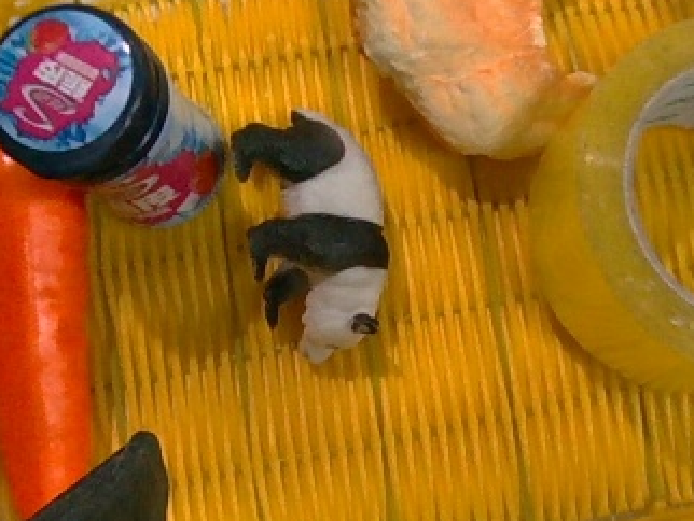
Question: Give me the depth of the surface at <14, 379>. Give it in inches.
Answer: 10.9 inches

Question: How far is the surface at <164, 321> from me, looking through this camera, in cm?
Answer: 30.2 centimeters

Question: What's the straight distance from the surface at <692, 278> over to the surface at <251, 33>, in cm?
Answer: 18.2 centimeters

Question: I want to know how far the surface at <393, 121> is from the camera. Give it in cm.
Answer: 31.4 centimeters

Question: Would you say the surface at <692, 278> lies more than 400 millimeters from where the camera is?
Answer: no

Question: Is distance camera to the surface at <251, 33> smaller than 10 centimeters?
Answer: no

